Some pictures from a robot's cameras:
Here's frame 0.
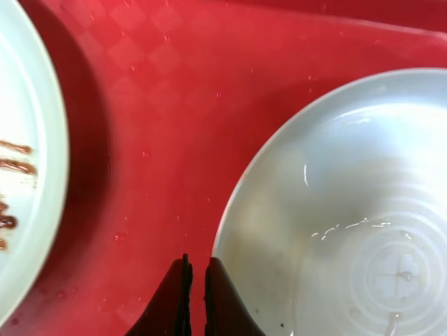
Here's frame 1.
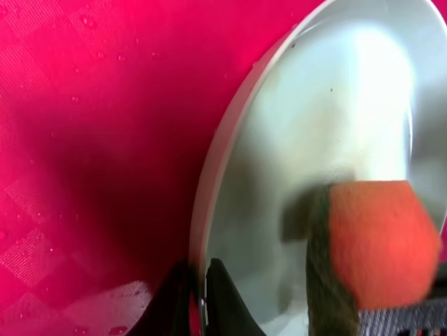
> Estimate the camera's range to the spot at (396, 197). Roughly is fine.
around 11 cm
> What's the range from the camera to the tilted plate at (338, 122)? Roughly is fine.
around 14 cm
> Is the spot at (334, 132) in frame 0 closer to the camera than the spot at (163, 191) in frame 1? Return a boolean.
false
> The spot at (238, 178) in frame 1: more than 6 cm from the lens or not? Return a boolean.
true
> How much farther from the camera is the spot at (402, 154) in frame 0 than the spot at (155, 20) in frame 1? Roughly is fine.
6 cm
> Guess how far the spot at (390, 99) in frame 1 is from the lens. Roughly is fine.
around 16 cm
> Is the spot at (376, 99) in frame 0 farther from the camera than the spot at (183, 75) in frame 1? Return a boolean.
true
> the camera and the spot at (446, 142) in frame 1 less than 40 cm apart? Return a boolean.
true
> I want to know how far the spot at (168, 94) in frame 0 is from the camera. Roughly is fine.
around 14 cm
